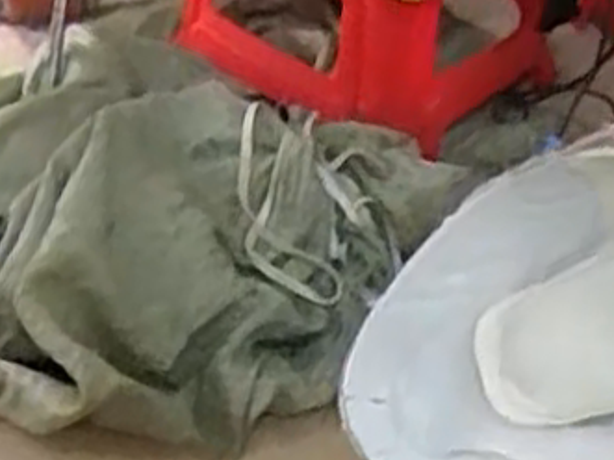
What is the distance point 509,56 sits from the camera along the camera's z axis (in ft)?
4.13

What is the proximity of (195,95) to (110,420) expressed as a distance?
30.6 cm

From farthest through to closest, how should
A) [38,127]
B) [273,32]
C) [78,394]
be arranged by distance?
[273,32] → [38,127] → [78,394]

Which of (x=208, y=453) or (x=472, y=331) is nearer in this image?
(x=472, y=331)

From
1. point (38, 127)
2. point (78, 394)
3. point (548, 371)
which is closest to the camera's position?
point (548, 371)

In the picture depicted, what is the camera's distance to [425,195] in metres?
0.99

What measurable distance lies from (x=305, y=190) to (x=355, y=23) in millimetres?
161

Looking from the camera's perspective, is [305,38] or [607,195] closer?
[607,195]

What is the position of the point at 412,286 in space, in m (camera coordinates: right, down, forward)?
(0.056, 0.030, 0.661)

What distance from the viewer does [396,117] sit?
1119 mm

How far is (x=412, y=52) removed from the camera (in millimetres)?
1046

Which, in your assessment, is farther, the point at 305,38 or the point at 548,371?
the point at 305,38

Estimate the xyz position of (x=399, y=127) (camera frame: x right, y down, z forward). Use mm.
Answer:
(83, -92, 1116)

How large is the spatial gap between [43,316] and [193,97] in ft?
0.94

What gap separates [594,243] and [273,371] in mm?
332

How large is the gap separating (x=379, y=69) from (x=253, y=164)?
14.6 cm

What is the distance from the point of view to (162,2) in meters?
1.32

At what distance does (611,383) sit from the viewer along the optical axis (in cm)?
60.8

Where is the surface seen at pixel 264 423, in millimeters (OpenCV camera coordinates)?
(-30, 140, 918)

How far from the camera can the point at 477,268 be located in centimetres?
64.7

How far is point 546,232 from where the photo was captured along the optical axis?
0.64m

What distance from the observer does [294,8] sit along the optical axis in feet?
3.93

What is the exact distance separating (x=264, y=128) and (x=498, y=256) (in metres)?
0.42
